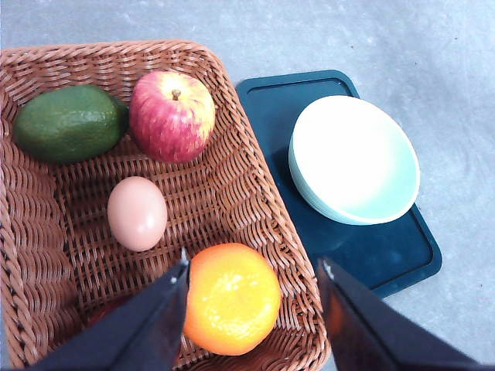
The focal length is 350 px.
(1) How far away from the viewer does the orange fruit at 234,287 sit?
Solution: 0.244 m
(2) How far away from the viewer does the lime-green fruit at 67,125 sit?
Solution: 0.261 m
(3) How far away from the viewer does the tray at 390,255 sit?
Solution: 0.377 m
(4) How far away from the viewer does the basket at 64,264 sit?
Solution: 0.262 m
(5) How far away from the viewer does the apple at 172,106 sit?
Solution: 0.272 m
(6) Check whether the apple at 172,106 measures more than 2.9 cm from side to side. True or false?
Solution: true
